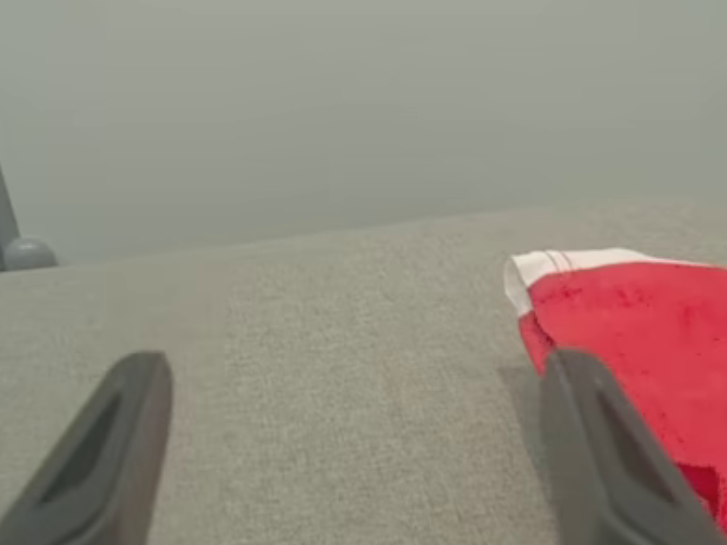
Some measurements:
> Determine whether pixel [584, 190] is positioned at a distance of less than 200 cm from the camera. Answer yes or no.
Yes.
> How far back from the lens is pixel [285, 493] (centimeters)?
Maybe 28.7 cm.
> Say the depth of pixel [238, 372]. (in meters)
About 0.350 m from the camera.
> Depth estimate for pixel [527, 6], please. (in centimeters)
The camera is 70.3 cm from pixel [527, 6].
